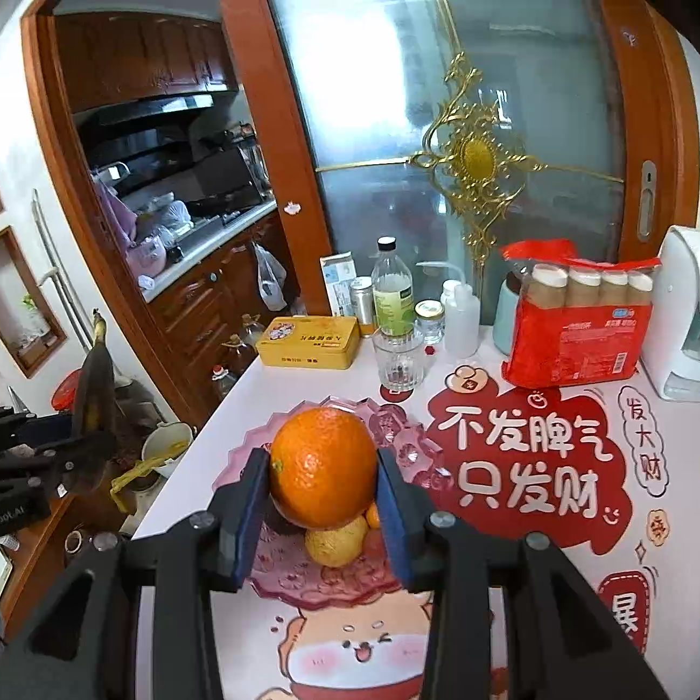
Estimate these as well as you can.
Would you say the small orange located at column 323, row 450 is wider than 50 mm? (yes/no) No.
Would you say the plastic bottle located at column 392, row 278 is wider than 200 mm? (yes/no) No.
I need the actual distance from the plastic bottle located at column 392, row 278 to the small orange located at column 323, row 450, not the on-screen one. 493 mm.
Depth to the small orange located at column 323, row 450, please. 102 mm.
